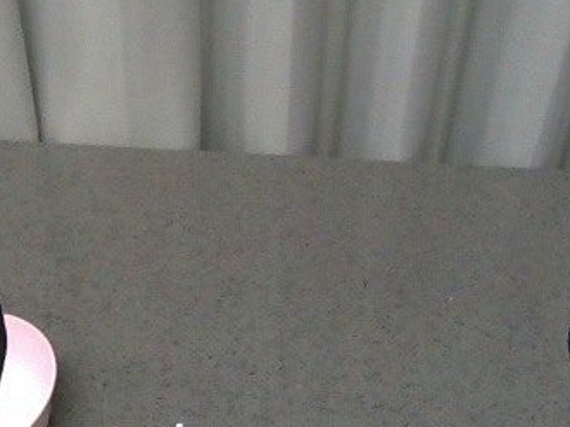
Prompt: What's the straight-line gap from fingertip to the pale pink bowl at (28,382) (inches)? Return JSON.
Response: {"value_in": 15.0}

